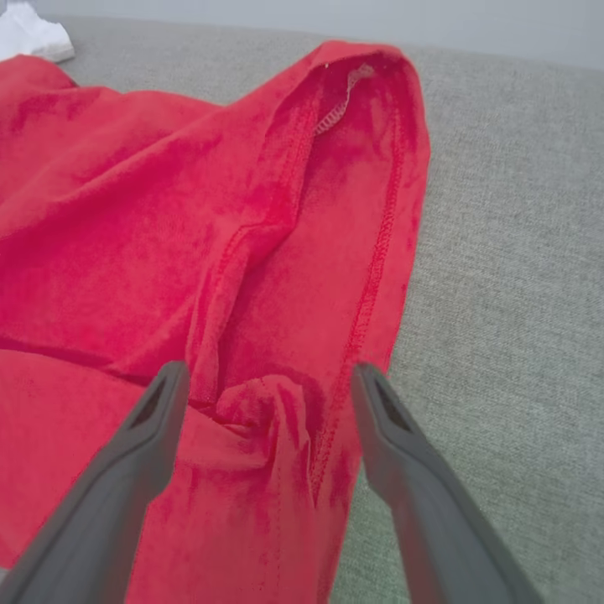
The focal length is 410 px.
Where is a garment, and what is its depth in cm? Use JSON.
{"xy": [91, 233], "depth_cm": 19.5}
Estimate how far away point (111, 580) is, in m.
0.062
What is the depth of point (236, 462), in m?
0.137
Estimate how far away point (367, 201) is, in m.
0.187
